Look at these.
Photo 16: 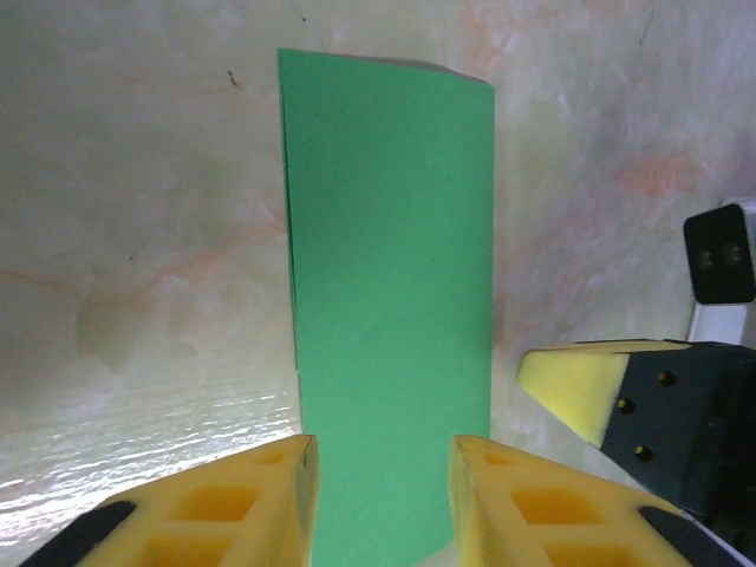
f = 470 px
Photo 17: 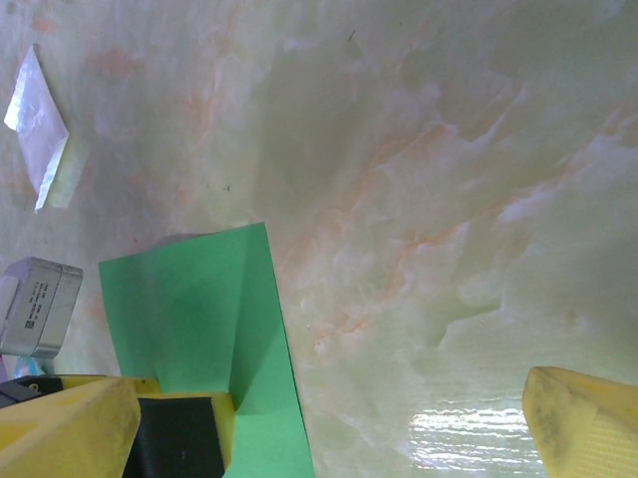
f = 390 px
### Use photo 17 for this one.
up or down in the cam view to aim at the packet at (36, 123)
Needs to go up.

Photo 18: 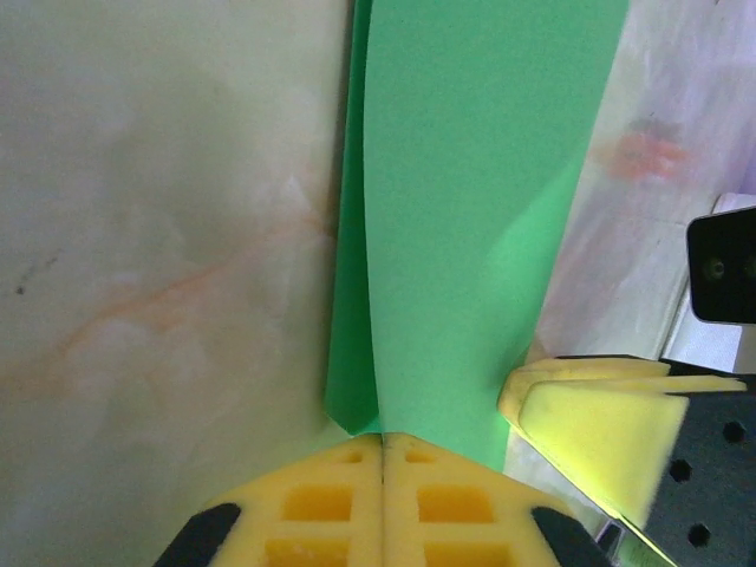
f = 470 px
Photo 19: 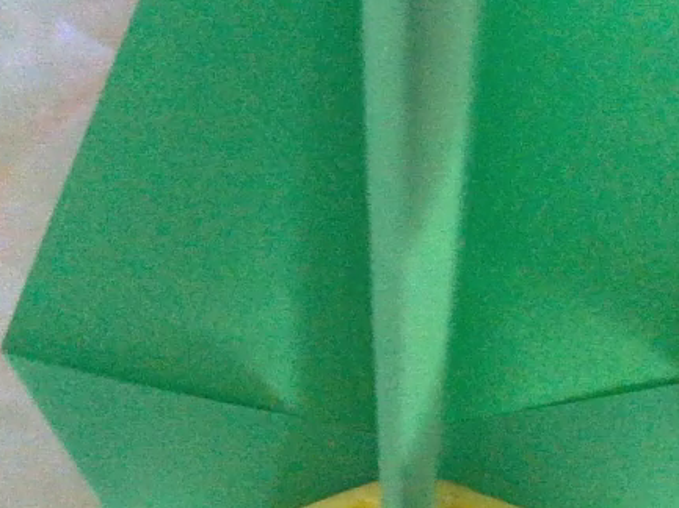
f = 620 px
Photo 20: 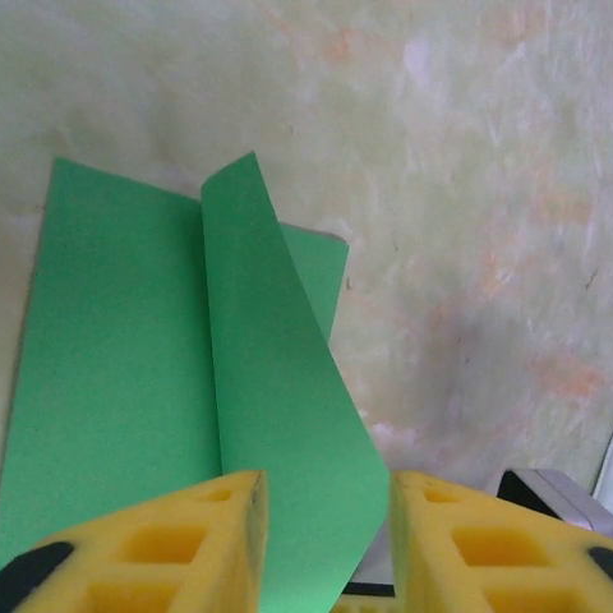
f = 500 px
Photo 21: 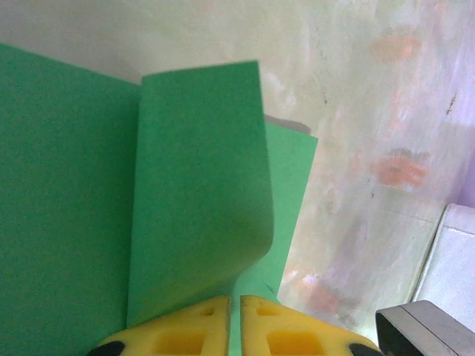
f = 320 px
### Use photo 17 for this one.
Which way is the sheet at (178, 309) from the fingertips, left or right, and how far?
That's 0.090 m left.

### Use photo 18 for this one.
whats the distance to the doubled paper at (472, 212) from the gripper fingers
It measures 0.054 m.

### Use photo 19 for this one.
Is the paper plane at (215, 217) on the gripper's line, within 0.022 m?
no

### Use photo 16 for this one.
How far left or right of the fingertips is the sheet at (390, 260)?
Just about 0.002 m right.

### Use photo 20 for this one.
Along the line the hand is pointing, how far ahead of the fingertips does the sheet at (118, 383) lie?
0.033 m from the fingertips.

